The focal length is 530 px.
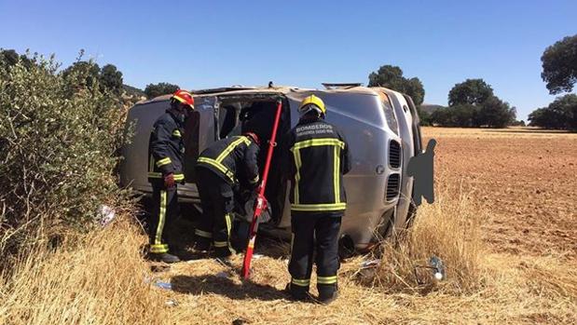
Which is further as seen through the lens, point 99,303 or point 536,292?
point 536,292

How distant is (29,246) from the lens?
3.83m

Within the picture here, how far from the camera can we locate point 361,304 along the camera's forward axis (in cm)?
443

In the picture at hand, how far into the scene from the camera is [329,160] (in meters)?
4.58

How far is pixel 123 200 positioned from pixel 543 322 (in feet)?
13.0

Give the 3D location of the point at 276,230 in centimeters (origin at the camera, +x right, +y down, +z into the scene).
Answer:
(-13, 72, 561)

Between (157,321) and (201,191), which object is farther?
(201,191)

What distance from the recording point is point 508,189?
11008mm

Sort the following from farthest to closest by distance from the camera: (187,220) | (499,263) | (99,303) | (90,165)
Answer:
(187,220) → (499,263) → (90,165) → (99,303)

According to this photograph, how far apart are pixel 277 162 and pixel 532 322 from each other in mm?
2886

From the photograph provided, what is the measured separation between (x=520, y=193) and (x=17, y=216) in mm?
9276

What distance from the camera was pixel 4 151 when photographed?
12.4 feet

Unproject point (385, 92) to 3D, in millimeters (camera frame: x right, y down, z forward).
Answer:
(981, -708, 5383)

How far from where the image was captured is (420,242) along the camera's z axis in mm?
5012

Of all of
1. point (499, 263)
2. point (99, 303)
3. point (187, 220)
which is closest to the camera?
point (99, 303)

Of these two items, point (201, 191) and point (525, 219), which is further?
point (525, 219)

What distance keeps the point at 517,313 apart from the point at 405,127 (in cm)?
194

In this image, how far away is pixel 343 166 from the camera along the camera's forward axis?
4711 millimetres

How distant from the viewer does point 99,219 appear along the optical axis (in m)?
4.70

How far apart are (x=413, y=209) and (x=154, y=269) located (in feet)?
8.54

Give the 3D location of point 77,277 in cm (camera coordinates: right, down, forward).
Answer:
(-147, 80, 371)

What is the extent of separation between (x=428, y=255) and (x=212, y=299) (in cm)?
201

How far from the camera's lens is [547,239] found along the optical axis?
671 centimetres
